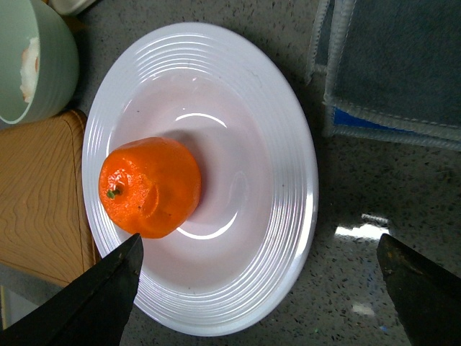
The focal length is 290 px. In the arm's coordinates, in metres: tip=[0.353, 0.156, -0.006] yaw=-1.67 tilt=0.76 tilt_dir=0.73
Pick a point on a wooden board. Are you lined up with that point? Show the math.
Wooden board: pixel (47, 243)
Going straight down, the gripper lands at: (309, 217)
Offset right in the image: about -0.339 m
Offset up in the image: about -0.077 m
Image right, in the arm's axes = (cos(yaw), sin(yaw)) = (cos(-1.67), sin(-1.67)) = (-0.099, -0.995)
Image up, in the arm's axes = (-sin(yaw), cos(yaw)) = (0.995, -0.099)
Move = offset right * image right + offset up * image up = -0.339 * (-0.099, -0.995) + (-0.077) * (0.995, -0.099) = (-0.043, 0.345) m
Target = tip + move = (0.353, 0.156) + (-0.043, 0.345) = (0.310, 0.501) m
Distance to move = sqrt((-0.043)^2 + 0.345^2) = 0.348 m
Lined up (within 0.02 m)? 0.348 >= 0.02, so no
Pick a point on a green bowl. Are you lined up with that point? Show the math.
Green bowl: pixel (58, 50)
Going straight down, the gripper lands at: (309, 217)
Offset right in the image: about -0.243 m
Offset up in the image: about 0.132 m
Image right, in the arm's axes = (cos(yaw), sin(yaw)) = (cos(-1.67), sin(-1.67)) = (-0.099, -0.995)
Image up, in the arm's axes = (-sin(yaw), cos(yaw)) = (0.995, -0.099)
Move = offset right * image right + offset up * image up = -0.243 * (-0.099, -0.995) + 0.132 * (0.995, -0.099) = (0.155, 0.229) m
Target = tip + move = (0.353, 0.156) + (0.155, 0.229) = (0.508, 0.385) m
Distance to move = sqrt(0.155^2 + 0.229^2) = 0.277 m
Lined up (within 0.02 m)? 0.277 >= 0.02, so no
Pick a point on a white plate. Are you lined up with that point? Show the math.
White plate: pixel (192, 83)
Going straight down, the gripper lands at: (309, 217)
Offset right in the image: about -0.091 m
Offset up in the image: about 0.083 m
Image right, in the arm's axes = (cos(yaw), sin(yaw)) = (cos(-1.67), sin(-1.67)) = (-0.099, -0.995)
Image up, in the arm's axes = (-sin(yaw), cos(yaw)) = (0.995, -0.099)
Move = offset right * image right + offset up * image up = -0.091 * (-0.099, -0.995) + 0.083 * (0.995, -0.099) = (0.092, 0.082) m
Target = tip + move = (0.353, 0.156) + (0.092, 0.082) = (0.445, 0.238) m
Distance to move = sqrt(0.092^2 + 0.082^2) = 0.123 m
Lined up (within 0.02 m)? 0.123 >= 0.02, so no
